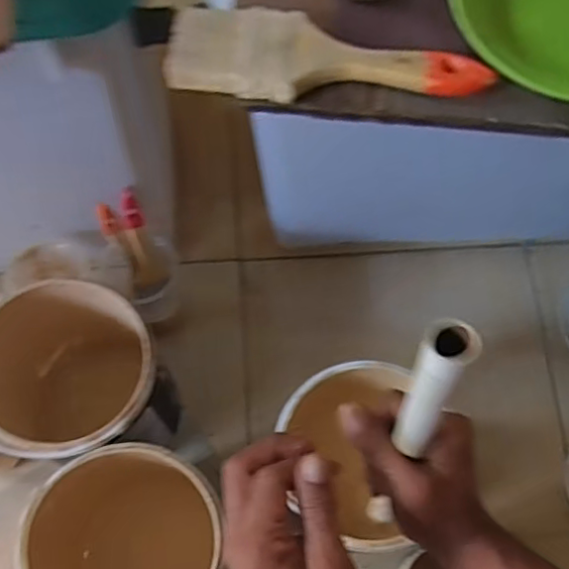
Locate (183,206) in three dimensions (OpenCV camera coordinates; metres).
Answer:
(-0.137, -0.096, 0.891)

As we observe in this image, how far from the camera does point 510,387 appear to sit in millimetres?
761

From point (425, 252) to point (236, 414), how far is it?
351 millimetres

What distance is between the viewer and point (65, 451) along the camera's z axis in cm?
56.1

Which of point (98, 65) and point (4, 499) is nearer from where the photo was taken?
point (98, 65)

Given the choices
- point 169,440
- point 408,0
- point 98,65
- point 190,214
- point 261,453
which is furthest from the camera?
point 190,214

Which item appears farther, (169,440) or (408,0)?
(169,440)

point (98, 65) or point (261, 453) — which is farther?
point (98, 65)

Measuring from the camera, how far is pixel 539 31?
45.3 cm

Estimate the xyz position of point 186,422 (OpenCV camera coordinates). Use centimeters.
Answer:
(-12.2, 17.7, 74.1)

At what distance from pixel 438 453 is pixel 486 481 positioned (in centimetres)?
41.9

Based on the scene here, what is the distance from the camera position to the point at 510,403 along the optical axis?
29.54 inches

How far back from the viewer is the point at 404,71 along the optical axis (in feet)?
1.394

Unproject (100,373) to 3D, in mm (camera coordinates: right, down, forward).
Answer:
(-236, 120, 783)

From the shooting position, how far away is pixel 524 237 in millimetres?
837

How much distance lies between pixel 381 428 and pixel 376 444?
11 millimetres

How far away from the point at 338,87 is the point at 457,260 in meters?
0.477

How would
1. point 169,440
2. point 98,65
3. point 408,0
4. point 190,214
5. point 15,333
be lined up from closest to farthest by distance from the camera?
point 408,0 < point 98,65 < point 15,333 < point 169,440 < point 190,214

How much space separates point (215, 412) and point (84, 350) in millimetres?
177

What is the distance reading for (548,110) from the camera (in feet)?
1.422

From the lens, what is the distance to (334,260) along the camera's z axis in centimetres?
87.1

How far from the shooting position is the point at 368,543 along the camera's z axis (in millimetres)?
510

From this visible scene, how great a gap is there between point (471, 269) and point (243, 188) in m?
0.339
